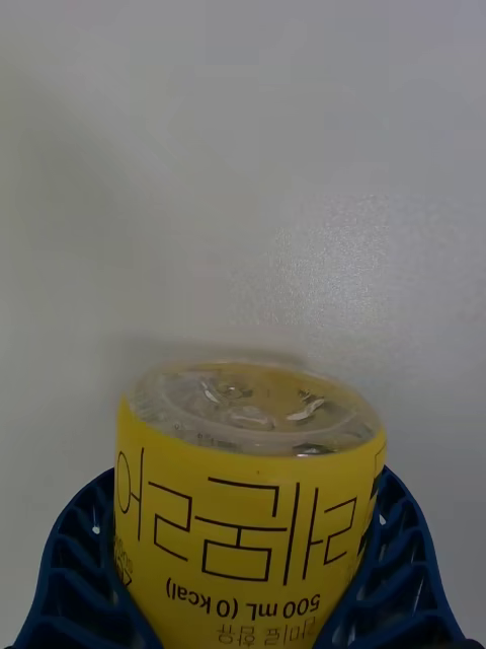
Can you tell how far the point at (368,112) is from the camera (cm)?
Around 12 cm
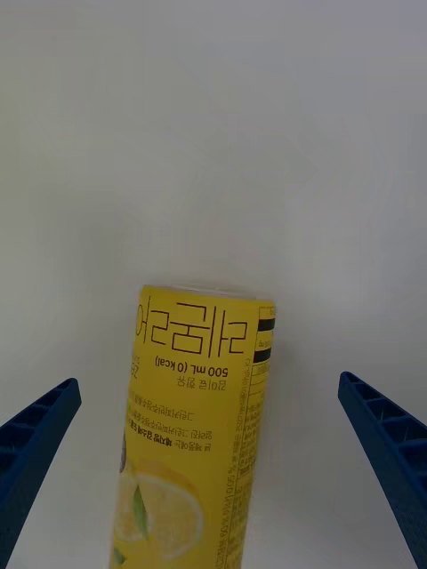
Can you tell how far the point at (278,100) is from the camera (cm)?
Around 19 cm
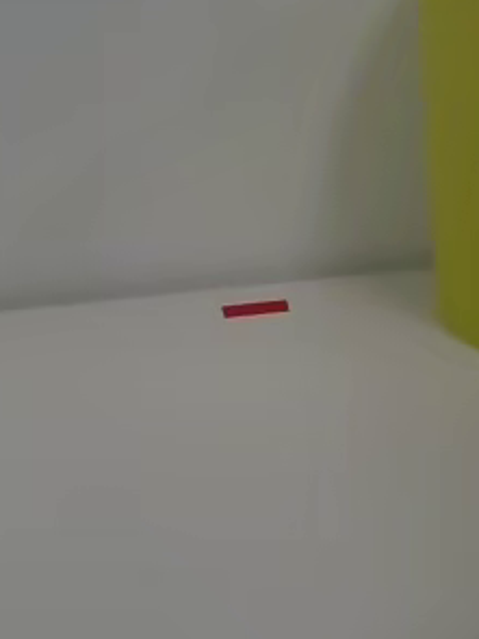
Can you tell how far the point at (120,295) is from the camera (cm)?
Around 64 cm
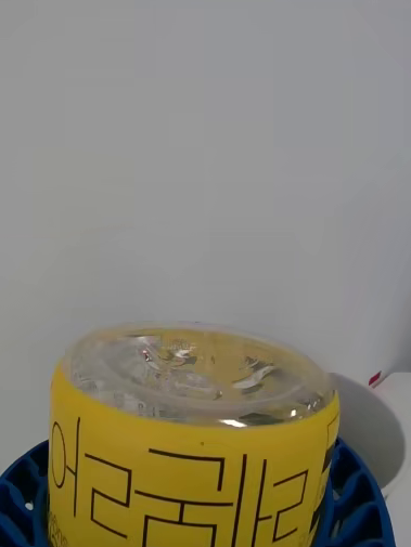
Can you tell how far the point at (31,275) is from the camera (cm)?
Around 32 cm
